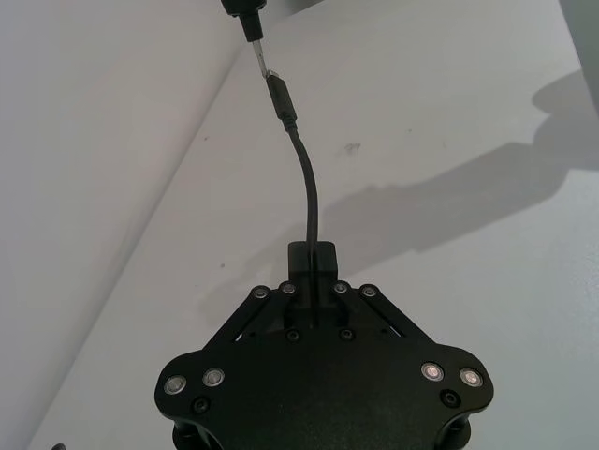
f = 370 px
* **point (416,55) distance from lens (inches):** 17.8
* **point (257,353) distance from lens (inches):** 4.5
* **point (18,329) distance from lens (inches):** 16.6
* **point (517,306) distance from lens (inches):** 9.2
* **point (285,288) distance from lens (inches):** 6.1
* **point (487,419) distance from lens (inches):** 8.2
